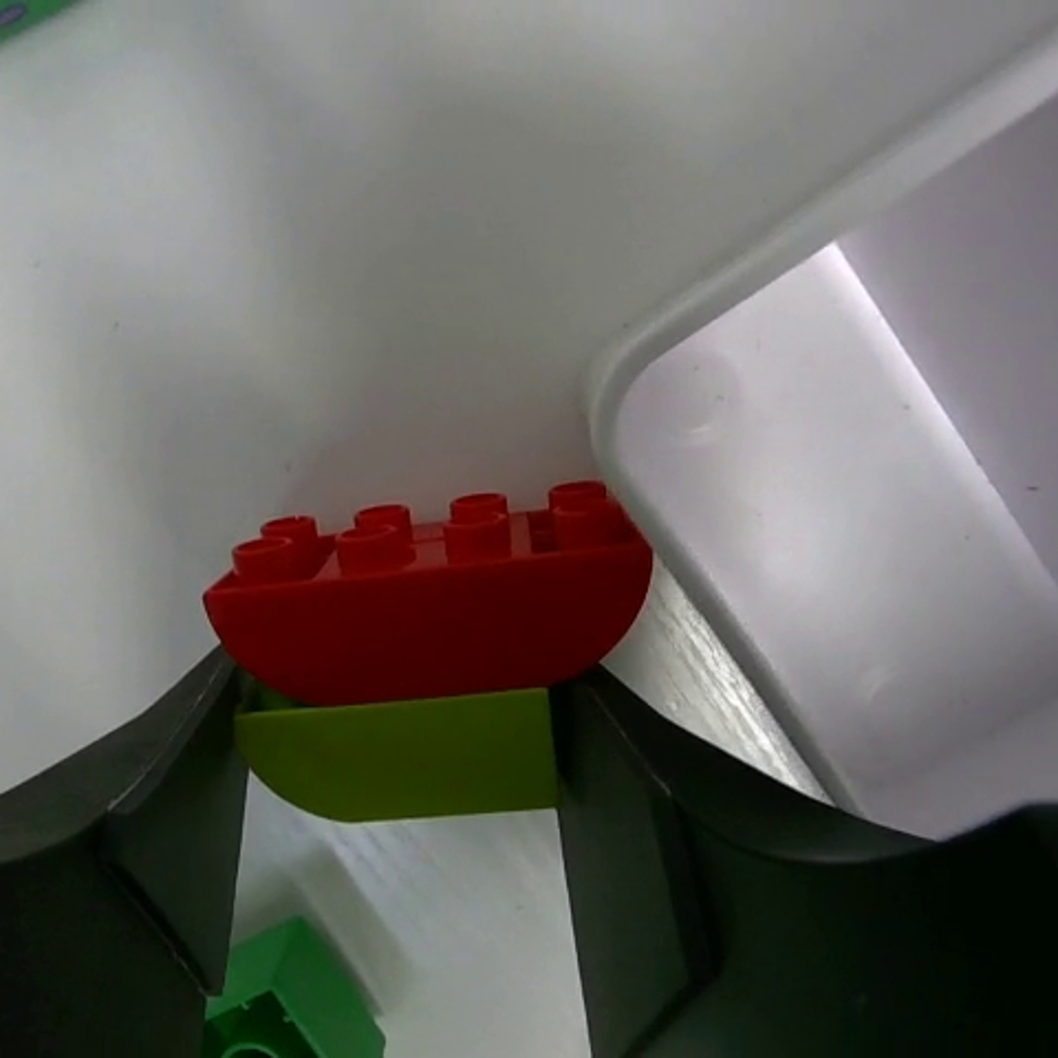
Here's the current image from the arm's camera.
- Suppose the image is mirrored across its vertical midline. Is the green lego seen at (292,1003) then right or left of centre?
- Right.
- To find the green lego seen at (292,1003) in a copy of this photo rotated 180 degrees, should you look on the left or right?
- Right.
